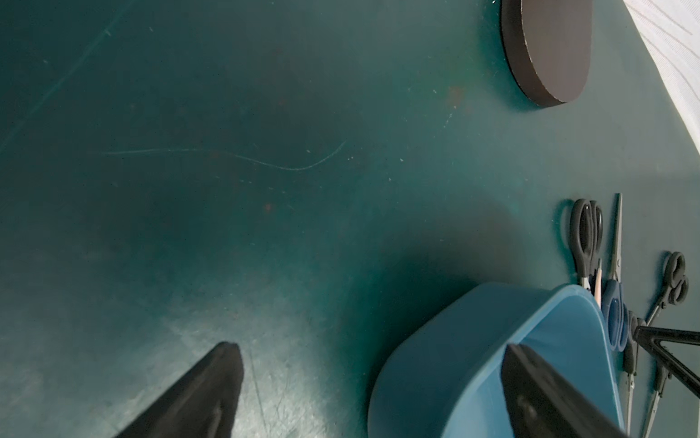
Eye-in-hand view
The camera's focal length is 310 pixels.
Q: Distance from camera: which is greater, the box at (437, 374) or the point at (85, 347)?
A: box at (437, 374)
